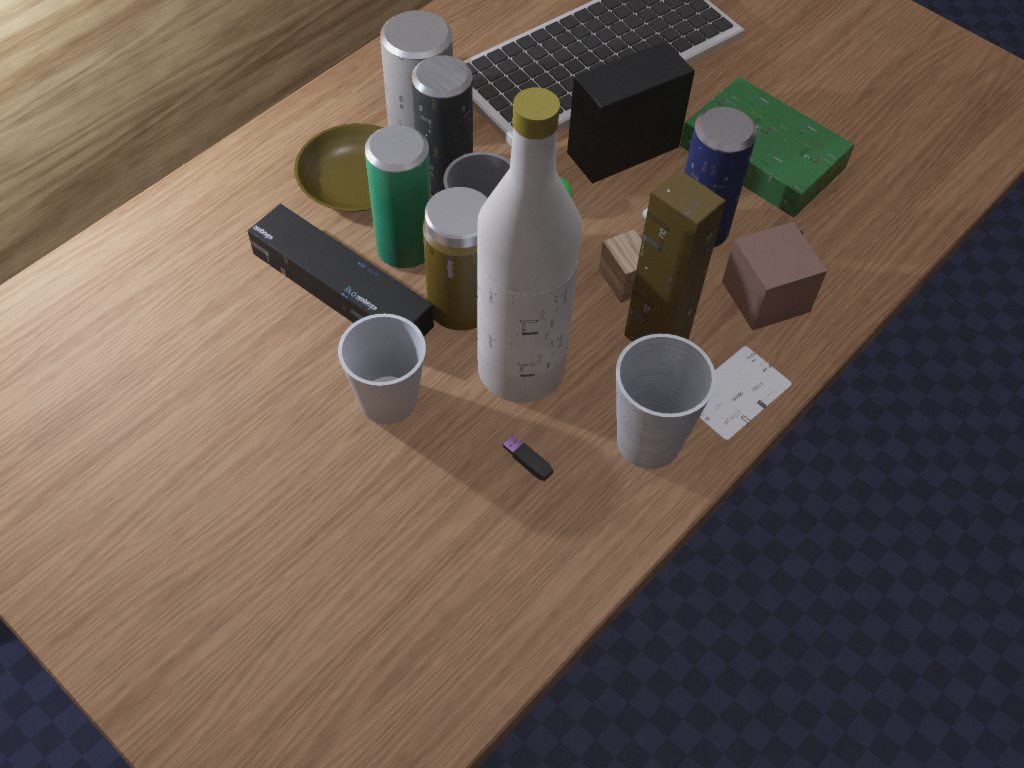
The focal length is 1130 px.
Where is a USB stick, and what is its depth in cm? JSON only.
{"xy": [528, 458], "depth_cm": 91.7}
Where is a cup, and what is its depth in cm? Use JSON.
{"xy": [660, 388], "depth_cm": 92.0}
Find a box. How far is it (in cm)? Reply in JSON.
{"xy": [333, 270], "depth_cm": 98.5}
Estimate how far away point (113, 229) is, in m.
1.049
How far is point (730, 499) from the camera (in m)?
1.870
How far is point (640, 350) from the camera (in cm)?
87.9
